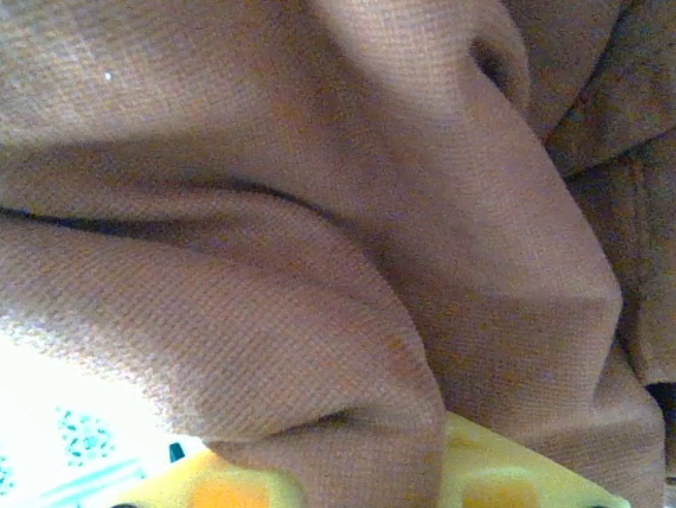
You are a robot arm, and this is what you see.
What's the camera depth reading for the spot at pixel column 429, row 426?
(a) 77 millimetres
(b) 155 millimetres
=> (a)
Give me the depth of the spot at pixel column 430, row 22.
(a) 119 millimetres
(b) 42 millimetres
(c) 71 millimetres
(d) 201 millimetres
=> (c)
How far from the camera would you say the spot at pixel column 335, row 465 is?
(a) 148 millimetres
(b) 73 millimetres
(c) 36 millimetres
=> (b)
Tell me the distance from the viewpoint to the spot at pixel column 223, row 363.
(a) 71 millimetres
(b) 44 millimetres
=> (a)
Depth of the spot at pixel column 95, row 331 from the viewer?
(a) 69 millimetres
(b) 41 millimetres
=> (a)
